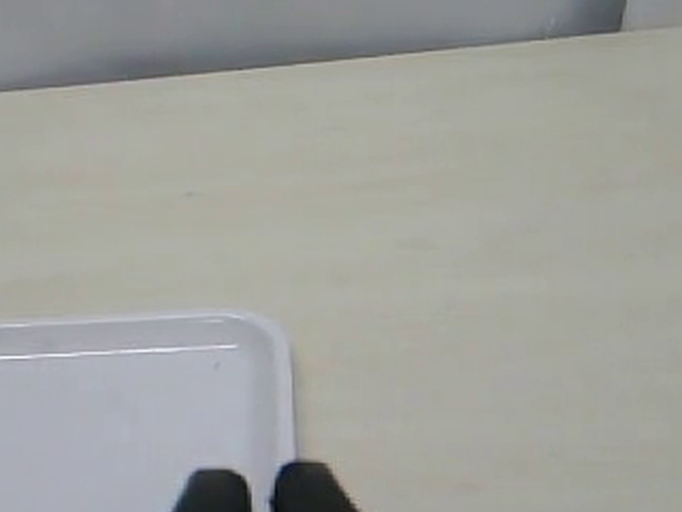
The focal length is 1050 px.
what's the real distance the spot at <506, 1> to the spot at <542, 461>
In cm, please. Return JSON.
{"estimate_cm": 41.4}
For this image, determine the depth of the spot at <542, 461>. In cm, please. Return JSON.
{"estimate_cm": 38.8}
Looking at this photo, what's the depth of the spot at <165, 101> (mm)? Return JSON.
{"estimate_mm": 673}
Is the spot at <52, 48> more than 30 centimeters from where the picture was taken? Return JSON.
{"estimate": true}
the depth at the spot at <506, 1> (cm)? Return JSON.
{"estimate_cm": 72.2}
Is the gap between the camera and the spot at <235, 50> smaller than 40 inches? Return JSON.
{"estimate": true}
